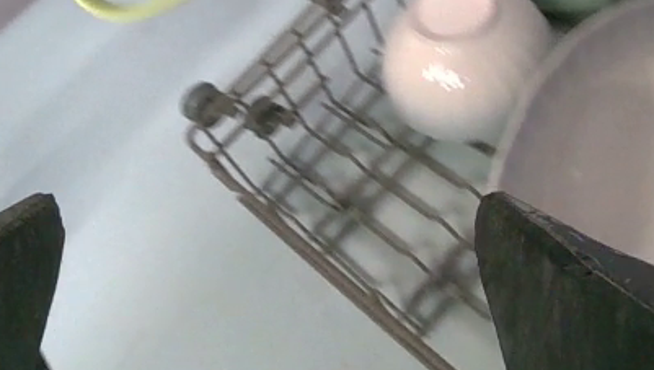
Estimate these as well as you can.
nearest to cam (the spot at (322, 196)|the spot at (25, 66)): spot at (322, 196)
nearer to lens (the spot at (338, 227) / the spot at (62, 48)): spot at (338, 227)
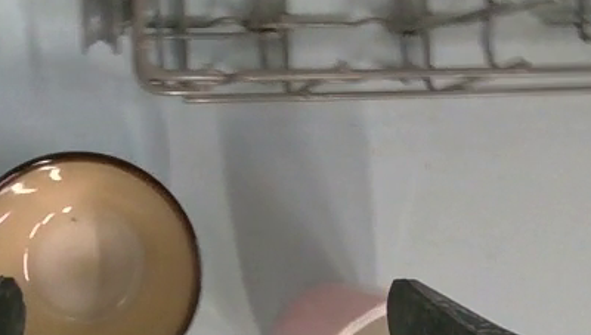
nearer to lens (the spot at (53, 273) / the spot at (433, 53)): spot at (53, 273)
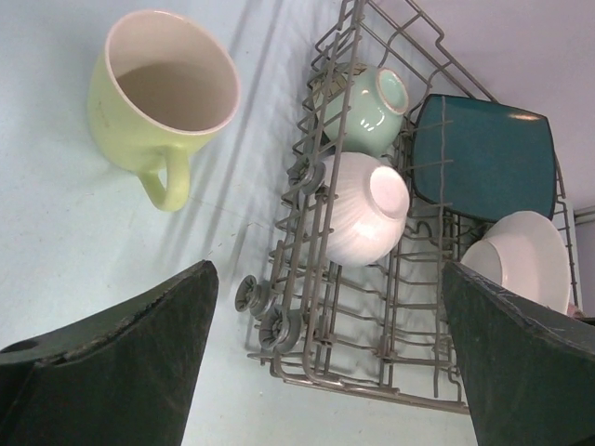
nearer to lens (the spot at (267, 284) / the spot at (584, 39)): spot at (267, 284)
